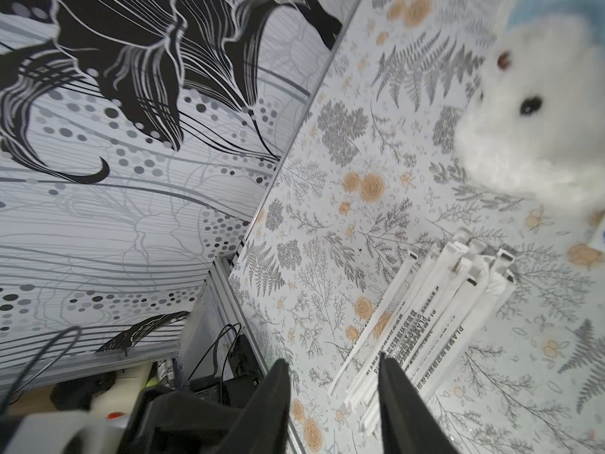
[INFO] the soft toy located at column 551, row 142 separation from fingertips: 199 millimeters.
